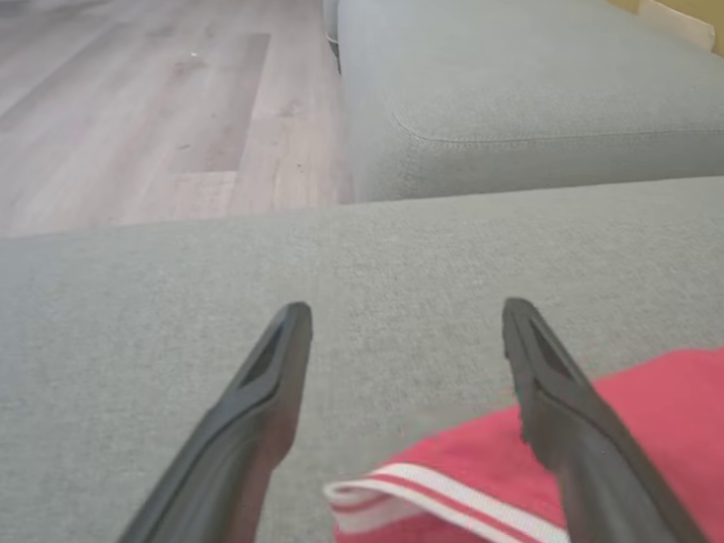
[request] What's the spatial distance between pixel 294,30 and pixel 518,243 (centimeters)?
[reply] Around 215.1cm, point to point.
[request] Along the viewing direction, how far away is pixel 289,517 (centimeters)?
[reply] Somewhere near 17.5cm.
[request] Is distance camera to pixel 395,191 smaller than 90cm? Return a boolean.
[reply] true
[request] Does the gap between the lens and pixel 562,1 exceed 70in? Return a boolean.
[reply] false
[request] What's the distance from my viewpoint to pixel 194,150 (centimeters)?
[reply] Roughly 126.8cm.
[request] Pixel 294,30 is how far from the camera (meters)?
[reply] 2.149m or so.
